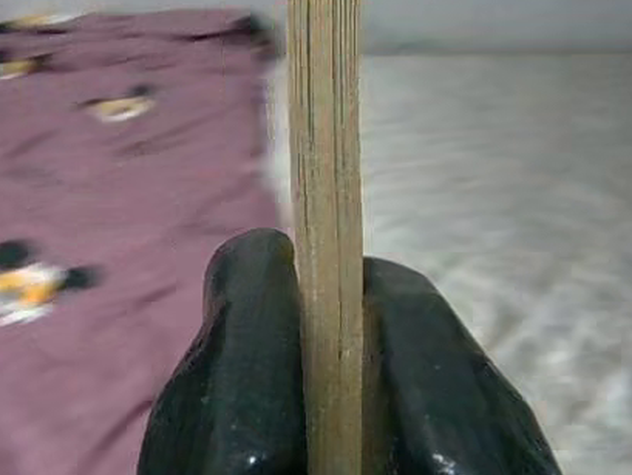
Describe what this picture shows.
Two dark gripper fingers hold a narrow tan object upright, with a patterned purple cloth and a pale grey surface blurred behind it.
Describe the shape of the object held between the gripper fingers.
long, straight and narrow
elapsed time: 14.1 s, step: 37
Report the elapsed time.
14.1 s
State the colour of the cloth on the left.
dull purple
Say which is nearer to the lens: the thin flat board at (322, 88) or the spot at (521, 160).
The thin flat board at (322, 88) is nearer the lens.
